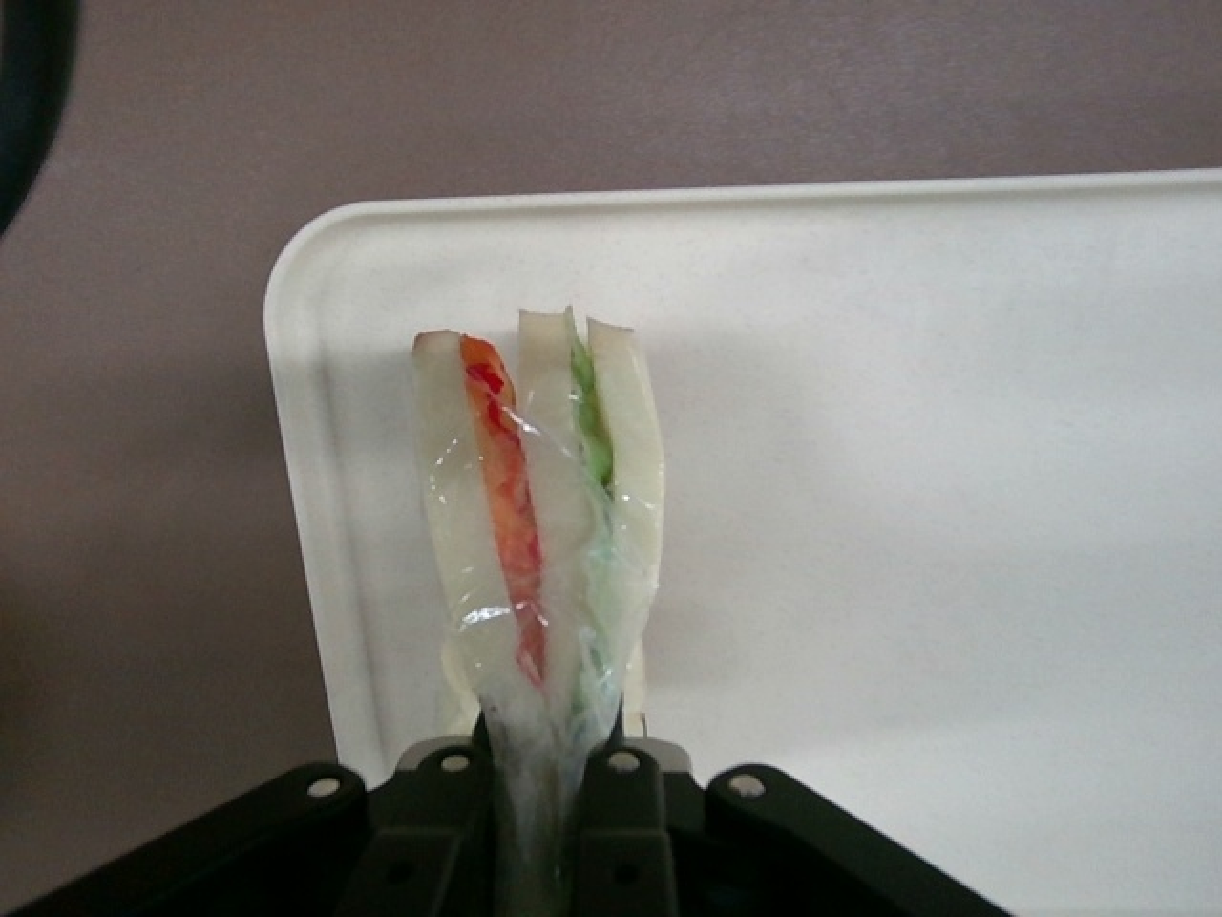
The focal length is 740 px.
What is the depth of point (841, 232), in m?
0.20
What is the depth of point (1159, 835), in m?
0.25
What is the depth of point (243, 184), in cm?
20.4
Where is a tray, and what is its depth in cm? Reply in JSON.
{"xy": [919, 480], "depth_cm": 21.8}
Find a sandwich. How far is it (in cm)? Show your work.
Pixel: (547, 514)
Opposite edges: (448, 626), (651, 599)
Size in the image = √((651 − 448)² + (626 − 599)²) = 205 px
Actual size ≈ 3.8 cm
Distance = focal length × actual size / size in the image = 740 × 3.8 / 205 = 13.7 cm
